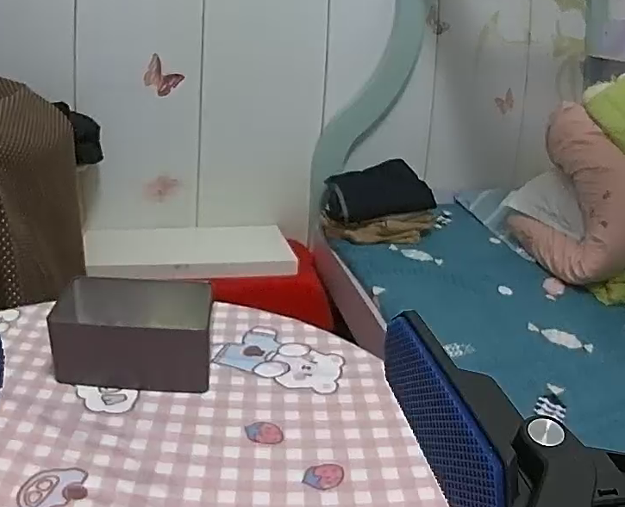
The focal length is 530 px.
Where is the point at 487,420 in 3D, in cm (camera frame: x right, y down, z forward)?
(3.2, 3.0, 8.9)

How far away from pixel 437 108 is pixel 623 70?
0.811 metres

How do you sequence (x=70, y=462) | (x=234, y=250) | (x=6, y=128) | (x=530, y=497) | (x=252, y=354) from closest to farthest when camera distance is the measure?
(x=530, y=497), (x=70, y=462), (x=252, y=354), (x=6, y=128), (x=234, y=250)

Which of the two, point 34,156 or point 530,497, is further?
point 34,156

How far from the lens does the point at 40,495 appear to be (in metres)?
0.319

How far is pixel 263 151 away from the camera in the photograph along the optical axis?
1.728 meters

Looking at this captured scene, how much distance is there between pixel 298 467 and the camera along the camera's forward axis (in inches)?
15.40

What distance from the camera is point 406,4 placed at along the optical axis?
1.630 meters

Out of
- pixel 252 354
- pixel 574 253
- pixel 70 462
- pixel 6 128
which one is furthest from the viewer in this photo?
pixel 574 253

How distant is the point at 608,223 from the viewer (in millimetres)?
1282

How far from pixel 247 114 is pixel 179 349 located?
1.334 meters

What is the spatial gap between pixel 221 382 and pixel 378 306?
2.776 feet

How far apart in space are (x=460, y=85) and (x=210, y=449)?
170.6cm

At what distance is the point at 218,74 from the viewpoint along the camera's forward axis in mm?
1593

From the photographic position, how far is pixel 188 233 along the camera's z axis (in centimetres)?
170.0

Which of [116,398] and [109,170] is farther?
[109,170]

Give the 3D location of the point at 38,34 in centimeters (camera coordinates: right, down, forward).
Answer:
(-82.8, -67.7, 138.7)

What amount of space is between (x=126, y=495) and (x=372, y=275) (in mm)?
1105

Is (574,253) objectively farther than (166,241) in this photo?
No

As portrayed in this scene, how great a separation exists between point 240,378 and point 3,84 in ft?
3.762

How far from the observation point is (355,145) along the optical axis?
178.2 cm

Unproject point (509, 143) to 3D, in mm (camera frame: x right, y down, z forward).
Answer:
(779, -395, 1941)

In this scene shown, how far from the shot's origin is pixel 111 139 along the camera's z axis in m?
1.582
